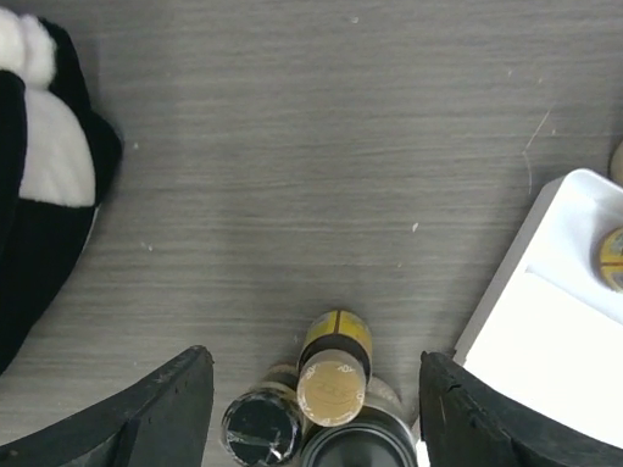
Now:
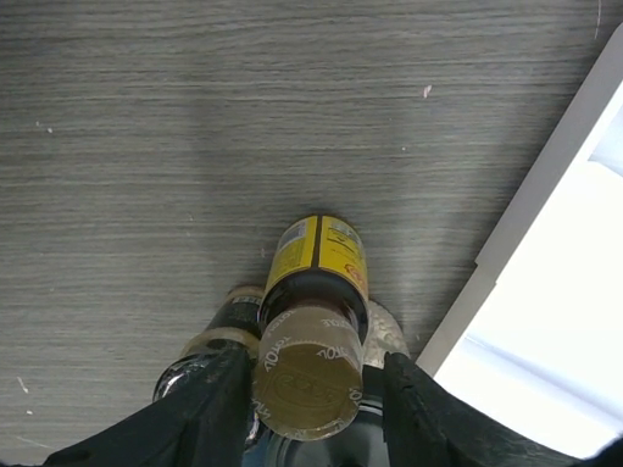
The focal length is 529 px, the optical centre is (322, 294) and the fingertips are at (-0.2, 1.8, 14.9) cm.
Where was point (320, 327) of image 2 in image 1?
[337, 358]
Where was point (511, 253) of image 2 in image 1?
[475, 336]
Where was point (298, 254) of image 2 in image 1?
[323, 328]
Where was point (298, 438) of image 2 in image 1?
[323, 427]
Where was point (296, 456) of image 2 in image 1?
[320, 466]
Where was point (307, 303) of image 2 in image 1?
[330, 349]
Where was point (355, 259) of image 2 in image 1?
[364, 336]
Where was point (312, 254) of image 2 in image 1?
[334, 326]
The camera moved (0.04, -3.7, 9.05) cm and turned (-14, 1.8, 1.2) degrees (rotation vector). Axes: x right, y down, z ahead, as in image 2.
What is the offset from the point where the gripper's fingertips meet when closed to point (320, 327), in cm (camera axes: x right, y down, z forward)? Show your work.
Match in image 1: (337, 358)
Lens distortion: small
With the camera's turn undone = (337, 358) rotated by (14, -1.8, -1.2) degrees = (320, 228)
Disparity in y = 228 − 327 = -99 px
Pixels from centre = 228 − 294 = -66 px
Depth = (focal length × move down − pixels from centre × move ahead) / disparity = (529 × (-3.7) − (-66) × 9.05) / (-99) = (-1957.3 − (-597.3)) / (-99) = -1360 / (-99) = 13.7 cm
Right of the camera = (x − centre x) × depth / focal length = (320 − 322) × 13.7 / 529 = -0.1 cm
Down from the camera = (y − centre y) × depth / focal length = (327 − 294) × 13.7 / 529 = 0.9 cm
Offset = (right, down, depth) − fingertips = (-0.1, 0.9, 13.7) − (-0.2, 1.8, 14.9) = (0.1, -0.9, -1.2) cm
Would closing now pinch that exact spot? maybe
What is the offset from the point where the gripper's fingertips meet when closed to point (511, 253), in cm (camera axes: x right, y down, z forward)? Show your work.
Match in image 1: (475, 336)
Lens distortion: small
With the camera's turn undone = (475, 336) rotated by (14, -1.8, -1.2) degrees = (458, 203)
Disparity in x = 458 − 511 = -53 px
Pixels from centre = 458 − 322 = 136 px
Depth = (focal length × move right − pixels from centre × move ahead) / disparity = (529 × 0.04 − 136 × 9.05) / (-53) = (21.16 − 1230.8) / (-53) = -1209.64 / (-53) = 22.8 cm
Right of the camera = (x − centre x) × depth / focal length = (511 − 322) × 22.8 / 529 = 8.1 cm
Down from the camera = (y − centre y) × depth / focal length = (253 − 294) × 22.8 / 529 = -1.8 cm
Offset = (right, down, depth) − fingertips = (8.1, -1.8, 22.8) − (-0.2, 1.8, 14.9) = (8.3, -3.6, 7.9) cm
Would closing now pinch that exact spot? no
